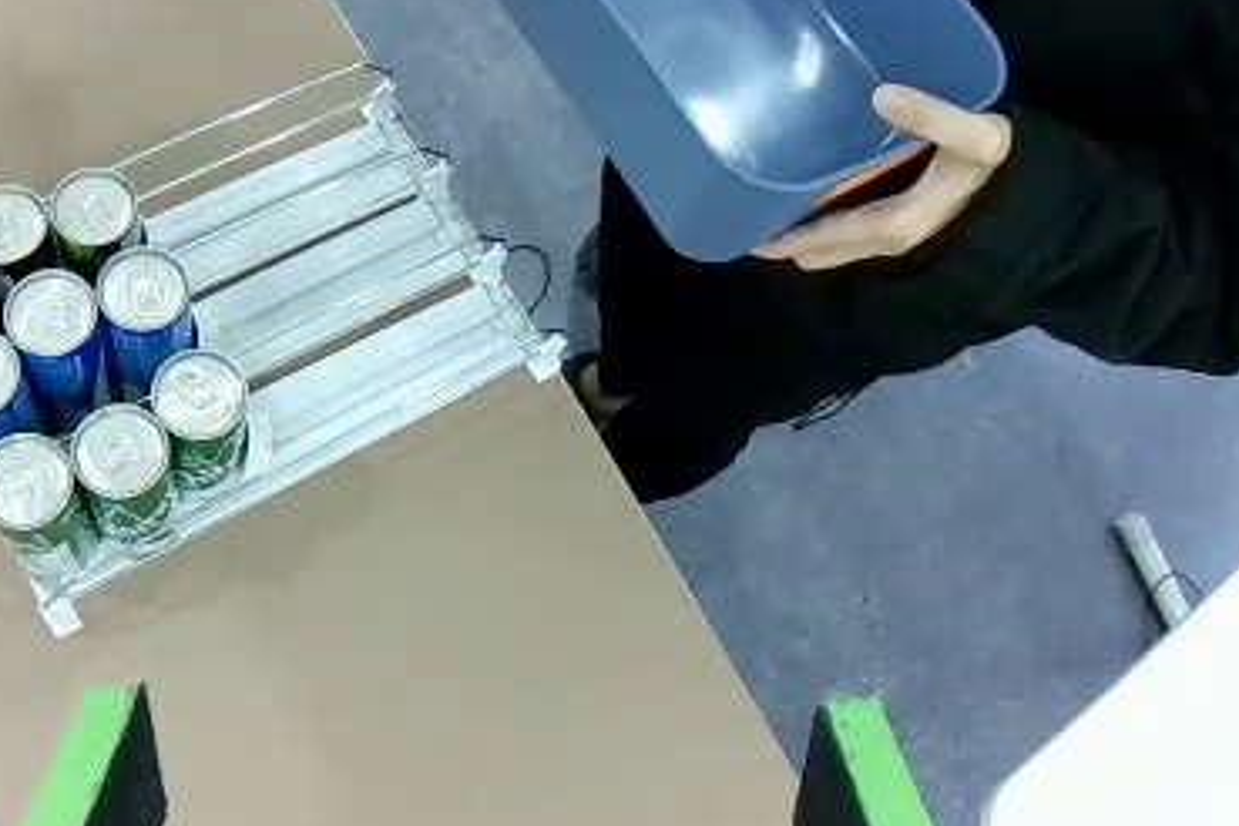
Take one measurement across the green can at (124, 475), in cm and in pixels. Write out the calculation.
Physical span ≈ 4.8 cm
Endpoints: (80, 479), (170, 471)
Apparent span = √((170 - 80)² + (479 - 471)²) = 90 px
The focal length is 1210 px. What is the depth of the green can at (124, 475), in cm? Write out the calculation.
Distance = focal length · physical span / apparent span = 1210 · 4.8 / 90 = 64.5 cm
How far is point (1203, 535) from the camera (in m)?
1.959
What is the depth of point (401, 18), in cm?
201.6
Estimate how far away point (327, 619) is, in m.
0.745
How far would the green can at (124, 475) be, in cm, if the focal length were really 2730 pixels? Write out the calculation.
Distance = focal length · physical span / apparent span = 2730 · 4.8 / 90 = 145.6 cm
